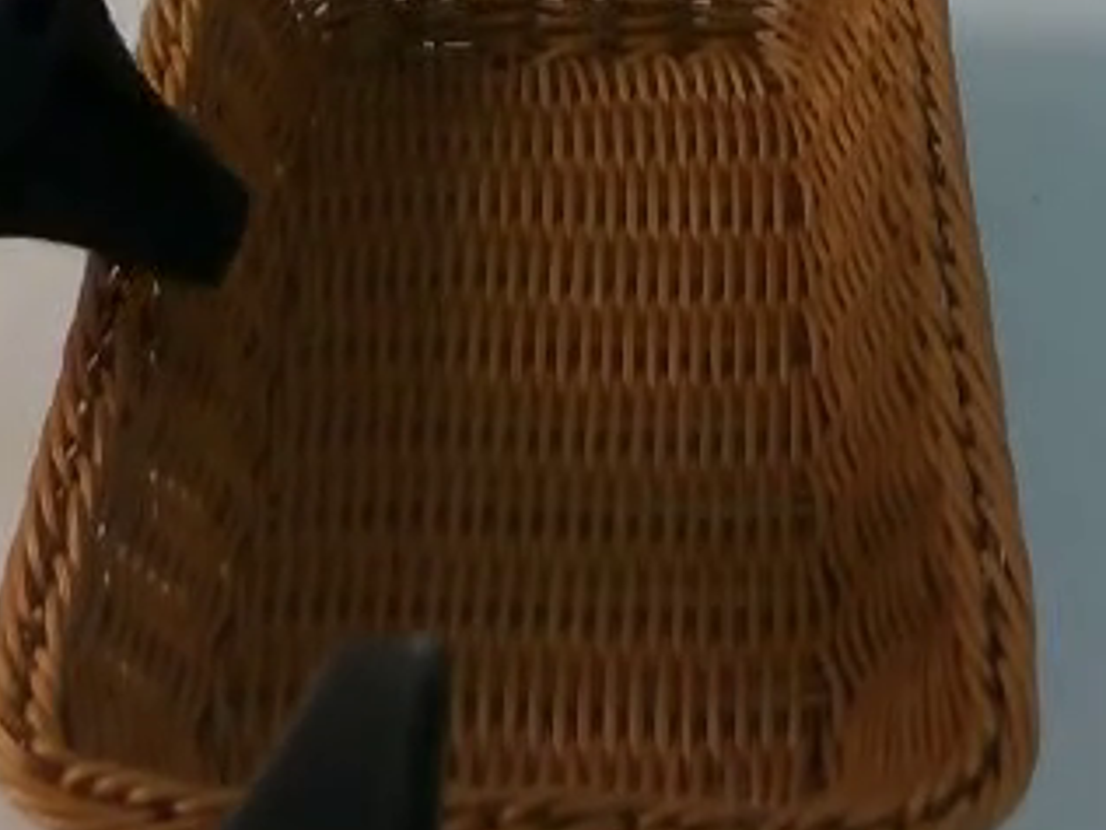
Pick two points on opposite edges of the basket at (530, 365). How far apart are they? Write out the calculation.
Actual span ≈ 20.4 cm
Opposite edges: (65, 351), (996, 363)
Span in pixels = √((996 - 65)² + (363 - 351)²) = 931 px
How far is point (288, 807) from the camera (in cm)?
9.5
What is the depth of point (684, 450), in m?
0.52
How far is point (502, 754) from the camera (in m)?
0.46
